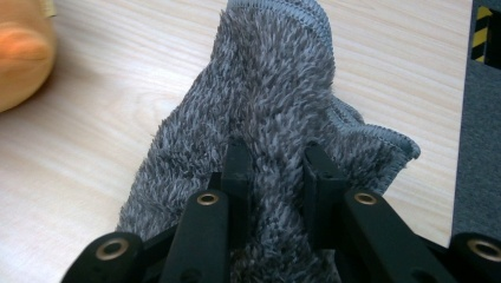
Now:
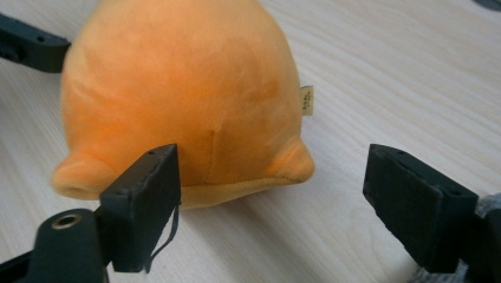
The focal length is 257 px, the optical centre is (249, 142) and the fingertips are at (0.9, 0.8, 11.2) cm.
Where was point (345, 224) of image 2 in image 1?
[132, 110]
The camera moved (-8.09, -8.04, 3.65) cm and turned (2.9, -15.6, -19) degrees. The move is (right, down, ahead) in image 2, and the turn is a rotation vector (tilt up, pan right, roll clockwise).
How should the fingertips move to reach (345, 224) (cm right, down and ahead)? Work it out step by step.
Match in image 1: (132, 110)
Lens distortion: small
With the camera's turn undone = (132, 110) rotated by (-2.9, 15.6, 19) degrees = (221, 102)
Shift in x = 221 − 345 = -124 px
Pixels from centre = 221 − 249 = -28 px
Depth = (focal length × move right − pixels from centre × move ahead) ÷ shift = (257 × (-8.09) − (-28) × 3.65) ÷ (-124) = (-2079.13 − (-102.2)) ÷ (-124) = -1976.93 ÷ (-124) = 15.9 cm
Right of the camera = (x − centre x) × depth ÷ focal length = (345 − 249) × 15.9 ÷ 257 = 5.9 cm
Down from the camera = (y − centre y) × depth ÷ focal length = (224 − 142) × 15.9 ÷ 257 = 5.1 cm
Offset = (right, down, depth) − fingertips = (5.9, 5.1, 15.9) − (0.9, 0.8, 11.2) = (5.0, 4.3, 4.7) cm
Between the fingers? no
